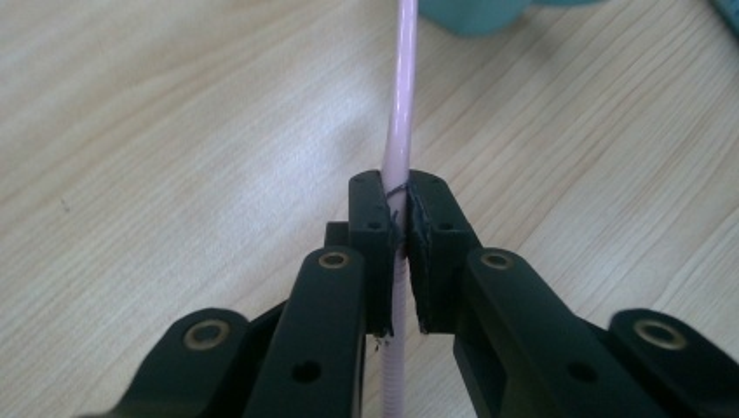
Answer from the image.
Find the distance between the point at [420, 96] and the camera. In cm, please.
Close to 18.7 cm.
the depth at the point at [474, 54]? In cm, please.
Somewhere near 19.3 cm.
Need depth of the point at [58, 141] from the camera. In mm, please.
Close to 170 mm.
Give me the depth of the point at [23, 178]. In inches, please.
About 6.5 in from the camera.
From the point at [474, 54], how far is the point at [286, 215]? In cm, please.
I get 12.4 cm.
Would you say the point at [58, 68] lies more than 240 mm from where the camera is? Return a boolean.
False
